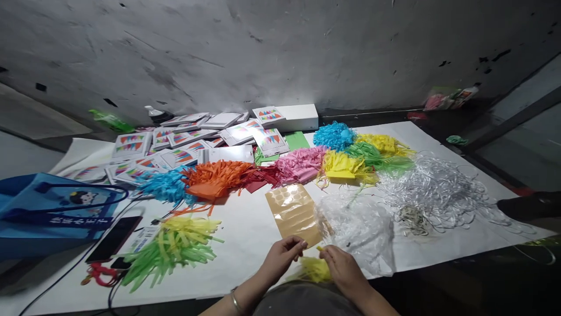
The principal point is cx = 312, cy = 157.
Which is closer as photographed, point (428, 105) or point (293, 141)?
point (293, 141)

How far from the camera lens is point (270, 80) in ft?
2.695

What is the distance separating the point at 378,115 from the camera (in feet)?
3.657

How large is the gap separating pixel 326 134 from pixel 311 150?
0.181 m

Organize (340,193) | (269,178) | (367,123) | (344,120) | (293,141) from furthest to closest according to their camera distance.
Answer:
(344,120) > (367,123) > (293,141) > (269,178) > (340,193)

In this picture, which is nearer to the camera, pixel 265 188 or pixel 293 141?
pixel 265 188

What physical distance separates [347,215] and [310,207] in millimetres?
146

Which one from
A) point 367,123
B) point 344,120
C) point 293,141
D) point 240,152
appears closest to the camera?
point 240,152

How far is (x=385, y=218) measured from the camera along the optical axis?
0.465 m

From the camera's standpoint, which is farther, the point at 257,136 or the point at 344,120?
the point at 344,120

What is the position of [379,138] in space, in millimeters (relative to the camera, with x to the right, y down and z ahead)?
(405, -152, 844)

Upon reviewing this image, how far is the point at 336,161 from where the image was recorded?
0.659m

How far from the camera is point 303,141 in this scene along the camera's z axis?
2.908 feet

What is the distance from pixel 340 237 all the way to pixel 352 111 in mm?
1056

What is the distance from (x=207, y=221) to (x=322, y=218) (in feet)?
1.435

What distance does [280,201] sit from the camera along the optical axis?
0.582 m

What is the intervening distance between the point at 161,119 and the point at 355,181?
4.414ft

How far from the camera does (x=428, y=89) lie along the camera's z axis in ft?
3.152

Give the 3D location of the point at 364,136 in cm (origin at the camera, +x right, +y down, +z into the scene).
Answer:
(31.1, -16.3, 82.6)

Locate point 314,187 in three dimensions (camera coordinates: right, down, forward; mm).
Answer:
(9, 179, 624)

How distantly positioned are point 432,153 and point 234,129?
1.142 m

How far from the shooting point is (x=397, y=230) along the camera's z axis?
49.0 cm

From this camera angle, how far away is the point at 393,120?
1009mm
